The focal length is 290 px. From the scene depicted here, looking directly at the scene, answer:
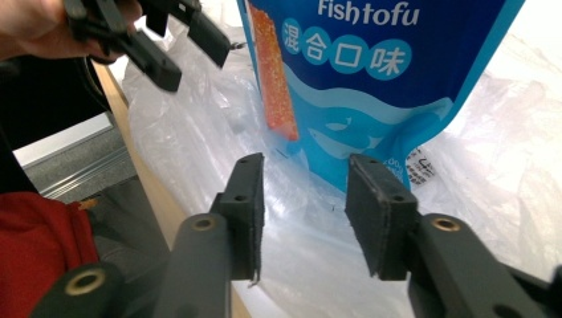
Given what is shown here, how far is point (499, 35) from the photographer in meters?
0.092

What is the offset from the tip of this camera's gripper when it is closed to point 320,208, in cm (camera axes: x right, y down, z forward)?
(1.7, 2.6, 7.5)

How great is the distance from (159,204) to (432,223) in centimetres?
20.3

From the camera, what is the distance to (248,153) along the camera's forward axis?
22.8 cm

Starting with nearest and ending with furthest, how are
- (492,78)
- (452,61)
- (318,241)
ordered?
(452,61)
(318,241)
(492,78)

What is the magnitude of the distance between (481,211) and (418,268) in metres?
0.134

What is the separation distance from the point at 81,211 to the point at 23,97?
1197 millimetres

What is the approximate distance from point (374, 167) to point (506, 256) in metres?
0.118

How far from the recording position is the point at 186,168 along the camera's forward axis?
233mm

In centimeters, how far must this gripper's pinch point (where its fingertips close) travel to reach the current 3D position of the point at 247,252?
4.4

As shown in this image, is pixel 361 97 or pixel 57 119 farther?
pixel 57 119

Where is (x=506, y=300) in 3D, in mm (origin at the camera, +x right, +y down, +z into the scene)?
(37, 23, 47)

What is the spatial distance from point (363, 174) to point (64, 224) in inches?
11.92

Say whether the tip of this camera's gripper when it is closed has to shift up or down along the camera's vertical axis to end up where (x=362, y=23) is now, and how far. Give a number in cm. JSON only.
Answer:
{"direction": "up", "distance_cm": 5.5}

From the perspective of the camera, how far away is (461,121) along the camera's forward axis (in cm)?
22.0

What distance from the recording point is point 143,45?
0.190m

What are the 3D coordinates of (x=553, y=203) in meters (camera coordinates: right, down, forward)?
(0.158, 0.026, 0.165)

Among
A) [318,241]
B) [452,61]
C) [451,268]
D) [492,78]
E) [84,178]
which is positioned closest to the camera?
[451,268]

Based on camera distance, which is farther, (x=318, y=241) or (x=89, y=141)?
(x=89, y=141)

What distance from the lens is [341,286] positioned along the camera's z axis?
0.154m

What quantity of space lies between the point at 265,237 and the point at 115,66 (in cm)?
34.6

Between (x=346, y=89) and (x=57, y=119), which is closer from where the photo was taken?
(x=346, y=89)

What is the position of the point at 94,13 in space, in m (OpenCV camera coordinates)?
(-0.128, -0.099, 0.196)

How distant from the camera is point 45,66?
114.6 centimetres

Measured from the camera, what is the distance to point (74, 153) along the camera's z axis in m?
1.398

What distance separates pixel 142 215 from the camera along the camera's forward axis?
0.322 metres

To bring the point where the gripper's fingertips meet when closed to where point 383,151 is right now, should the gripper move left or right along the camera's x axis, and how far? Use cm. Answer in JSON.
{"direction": "right", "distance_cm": 4.3}
